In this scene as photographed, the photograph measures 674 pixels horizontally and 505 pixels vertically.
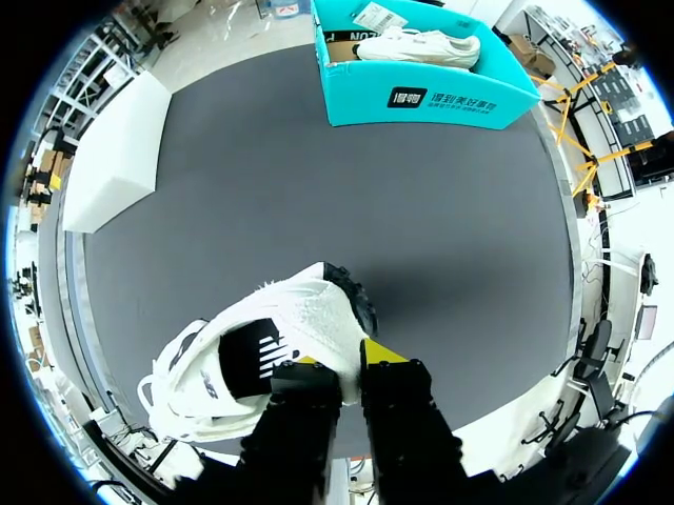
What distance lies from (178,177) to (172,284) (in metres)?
0.220

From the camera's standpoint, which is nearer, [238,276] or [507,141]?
[238,276]

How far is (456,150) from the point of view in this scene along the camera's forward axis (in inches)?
14.26

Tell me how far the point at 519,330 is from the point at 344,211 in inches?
18.12

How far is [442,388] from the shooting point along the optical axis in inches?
14.45

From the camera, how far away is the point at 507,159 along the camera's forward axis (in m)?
0.371

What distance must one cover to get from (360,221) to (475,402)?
47.8cm

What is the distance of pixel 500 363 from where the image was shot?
0.376m

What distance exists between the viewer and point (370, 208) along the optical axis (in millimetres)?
353

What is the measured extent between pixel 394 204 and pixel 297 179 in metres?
0.167

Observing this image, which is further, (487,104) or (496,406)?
(496,406)

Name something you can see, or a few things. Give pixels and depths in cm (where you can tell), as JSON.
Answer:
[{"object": "shoe", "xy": [275, 337]}, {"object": "teal box", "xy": [453, 100], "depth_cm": 27.7}]

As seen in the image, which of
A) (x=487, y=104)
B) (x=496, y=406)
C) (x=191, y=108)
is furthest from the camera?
(x=496, y=406)

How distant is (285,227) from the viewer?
1.133ft

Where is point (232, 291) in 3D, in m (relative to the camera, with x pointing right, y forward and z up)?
(-0.209, 0.341, -0.057)

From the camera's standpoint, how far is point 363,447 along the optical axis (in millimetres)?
359

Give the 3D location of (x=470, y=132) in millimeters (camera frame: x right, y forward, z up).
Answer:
(249, 364, 269)

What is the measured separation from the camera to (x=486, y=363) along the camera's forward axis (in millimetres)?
373
